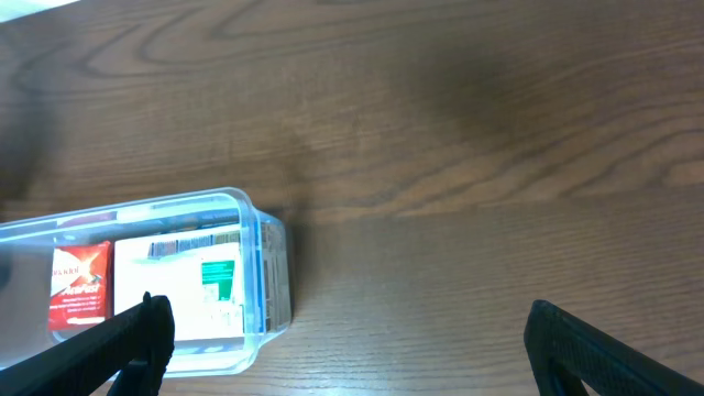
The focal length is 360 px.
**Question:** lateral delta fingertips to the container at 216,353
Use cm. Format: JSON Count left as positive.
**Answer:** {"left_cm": 10.9}

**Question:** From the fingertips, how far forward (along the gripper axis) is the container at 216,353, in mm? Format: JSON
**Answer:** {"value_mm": 138}

